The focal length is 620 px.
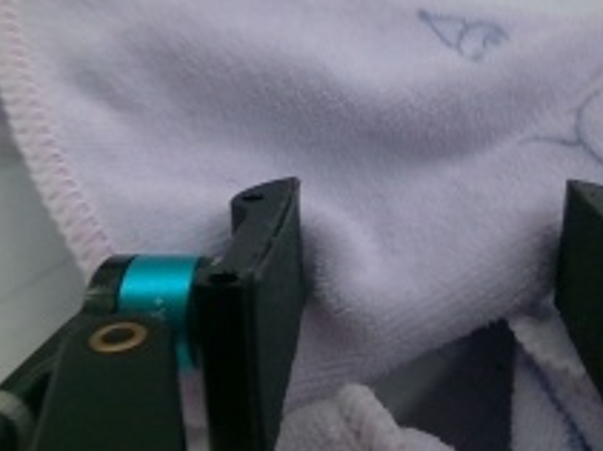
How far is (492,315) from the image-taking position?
104 mm

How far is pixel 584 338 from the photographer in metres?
0.09

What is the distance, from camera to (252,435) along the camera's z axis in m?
0.07

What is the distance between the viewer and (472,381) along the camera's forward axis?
0.12 metres

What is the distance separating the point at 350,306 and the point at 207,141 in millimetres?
39

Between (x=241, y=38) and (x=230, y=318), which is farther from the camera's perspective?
(x=241, y=38)

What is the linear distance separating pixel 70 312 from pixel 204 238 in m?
0.04

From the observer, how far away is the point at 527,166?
0.11m

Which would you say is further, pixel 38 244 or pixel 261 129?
pixel 38 244

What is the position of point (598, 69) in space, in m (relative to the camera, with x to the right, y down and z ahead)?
(0.063, -0.033, 0.123)

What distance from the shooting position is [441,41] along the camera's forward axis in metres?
0.12

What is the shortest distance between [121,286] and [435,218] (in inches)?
2.08

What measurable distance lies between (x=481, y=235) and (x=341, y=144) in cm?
3.1

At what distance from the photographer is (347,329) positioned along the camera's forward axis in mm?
98

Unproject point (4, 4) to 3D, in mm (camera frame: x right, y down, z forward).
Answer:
(-48, -36, 105)

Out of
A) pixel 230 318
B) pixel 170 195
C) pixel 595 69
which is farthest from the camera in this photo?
pixel 595 69

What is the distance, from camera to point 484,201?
10.7 cm
